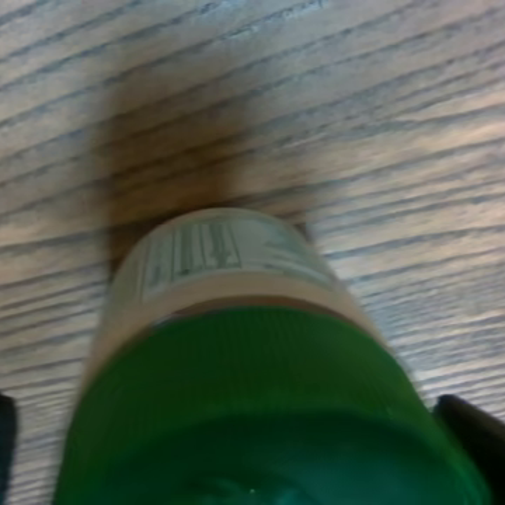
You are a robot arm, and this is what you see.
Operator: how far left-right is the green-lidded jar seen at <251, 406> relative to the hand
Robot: 0.5 centimetres right
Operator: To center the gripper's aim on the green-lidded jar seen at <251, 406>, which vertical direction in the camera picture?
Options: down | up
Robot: up
